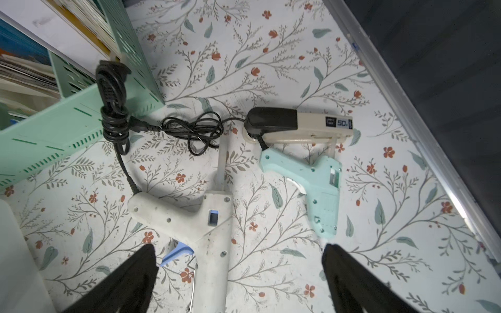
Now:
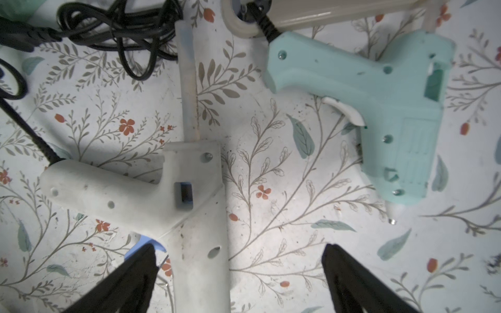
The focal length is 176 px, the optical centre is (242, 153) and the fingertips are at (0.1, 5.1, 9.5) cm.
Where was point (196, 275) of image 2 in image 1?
[212, 266]
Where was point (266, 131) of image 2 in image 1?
[257, 191]
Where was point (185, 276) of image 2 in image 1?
[206, 266]
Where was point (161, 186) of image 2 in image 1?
[200, 211]
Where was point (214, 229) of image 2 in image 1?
[225, 240]
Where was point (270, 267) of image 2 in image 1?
[253, 280]
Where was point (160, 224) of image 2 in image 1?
[196, 233]
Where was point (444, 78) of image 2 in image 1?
[340, 176]
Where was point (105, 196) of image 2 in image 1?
[167, 214]
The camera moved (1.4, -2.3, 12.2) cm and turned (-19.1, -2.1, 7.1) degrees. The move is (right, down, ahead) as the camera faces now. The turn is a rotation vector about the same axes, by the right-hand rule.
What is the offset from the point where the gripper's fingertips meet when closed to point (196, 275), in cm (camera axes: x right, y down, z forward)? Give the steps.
Same point in image 1: (212, 266)
Lens distortion: small
With the camera's turn undone = (212, 266) rotated by (19.1, 2.1, -7.1) degrees = (231, 197)
Disparity in y = 197 - 275 = -78 px
Pixels from centre = 197 - 153 = 44 px
Depth = (focal length * move down - pixels from centre * move ahead) / disparity = (176 * (-2.3) - 44 * 12.2) / (-78) = (-404.8 - 536.8) / (-78) = -941.6 / (-78) = 12.1 cm
Right of the camera ≈ -3.2 cm
Down from the camera ≈ 7.9 cm
From the fingertips = (right, down, depth) - fingertips = (-3.2, 7.9, 12.1) - (0.1, 5.1, 9.5) = (-3.3, 2.8, 2.6) cm
Between the fingers? no
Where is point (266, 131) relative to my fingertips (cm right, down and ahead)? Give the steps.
Same point in image 1: (257, 191)
Lens distortion: small
With the camera's turn undone = (257, 191) rotated by (19.1, 2.1, -7.1) degrees = (264, 129)
Disparity in x = 264 - 266 = -2 px, too small to triangulate
Depth by eye ≈ 14.1 cm
Right of the camera ≈ 1.9 cm
Down from the camera ≈ -1.6 cm
From the fingertips = (right, down, depth) - fingertips = (1.9, -1.6, 14.1) - (0.1, 5.1, 9.5) = (1.8, -6.7, 4.6) cm
Between the fingers? no
